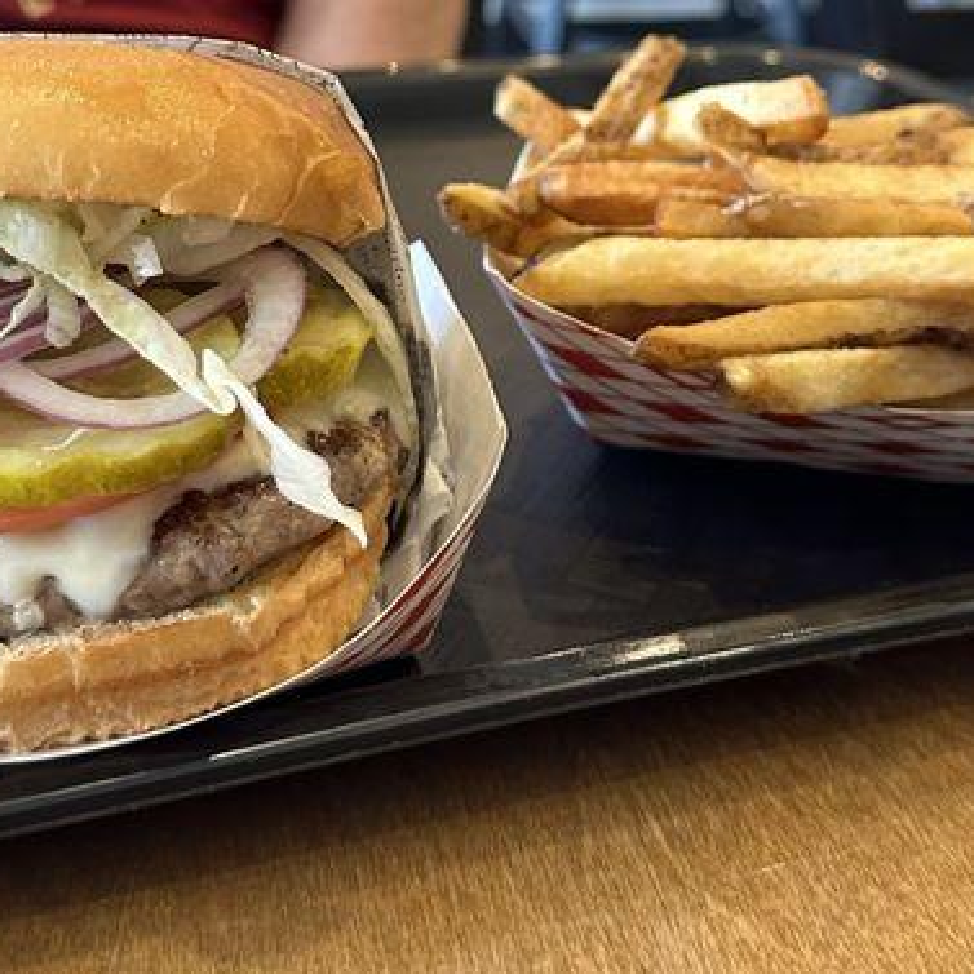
At what distance from the camera does the toasted bun @ (45, 667) appear in mm?
336
